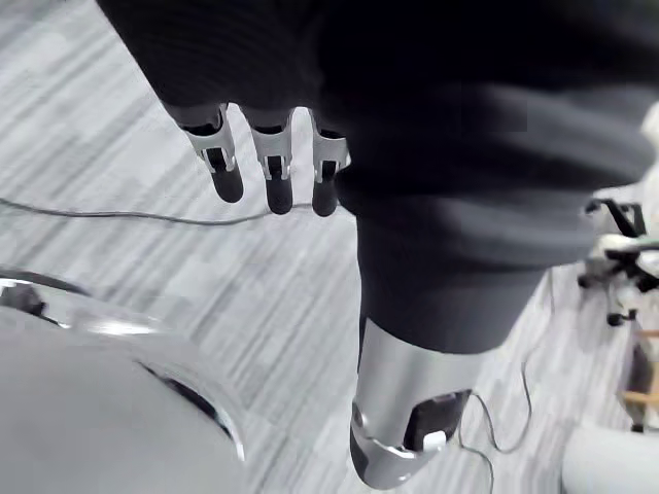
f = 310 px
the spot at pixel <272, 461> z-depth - 64.7 centimeters
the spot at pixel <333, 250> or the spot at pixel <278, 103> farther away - the spot at pixel <333, 250>
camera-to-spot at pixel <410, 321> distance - 6.9 centimeters
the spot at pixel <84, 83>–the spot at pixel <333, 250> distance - 56.8 centimeters
